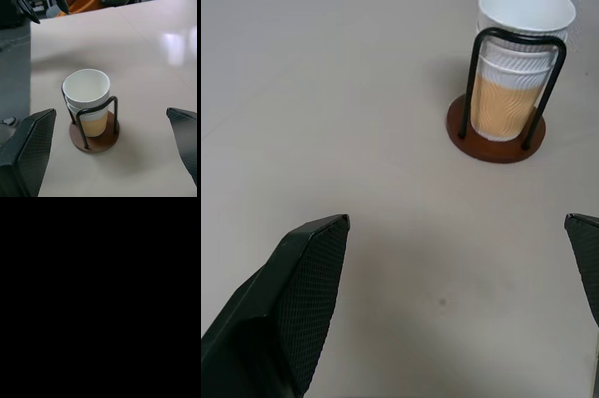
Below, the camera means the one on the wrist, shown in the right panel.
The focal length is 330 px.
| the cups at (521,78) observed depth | 259 millimetres |
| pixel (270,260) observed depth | 73 millimetres |
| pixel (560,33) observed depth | 231 millimetres |
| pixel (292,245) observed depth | 76 millimetres |
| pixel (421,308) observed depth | 224 millimetres |
